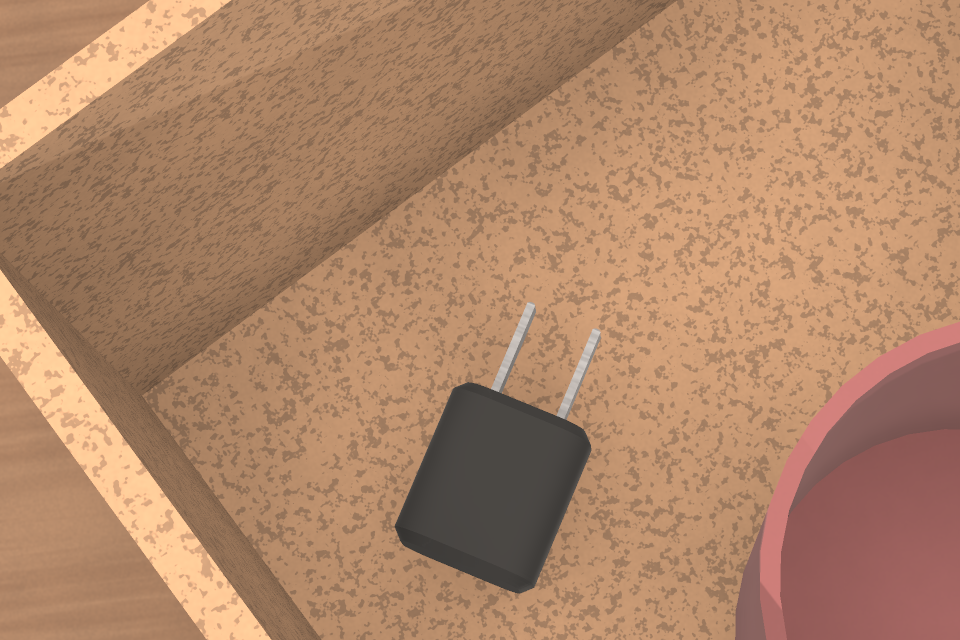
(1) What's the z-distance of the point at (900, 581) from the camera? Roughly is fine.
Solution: 56 centimeters, roughly.
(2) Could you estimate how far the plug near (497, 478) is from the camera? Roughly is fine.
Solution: Somewhere near 55 centimeters.
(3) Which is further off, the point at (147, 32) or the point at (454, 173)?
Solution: The point at (454, 173), I'd say.
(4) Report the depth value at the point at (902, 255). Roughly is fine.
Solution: I'd estimate 58 centimeters.
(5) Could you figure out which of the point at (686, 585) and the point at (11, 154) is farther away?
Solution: The point at (686, 585) lies farther out.
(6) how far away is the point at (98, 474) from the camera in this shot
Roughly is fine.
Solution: Estimated at 41 centimeters.
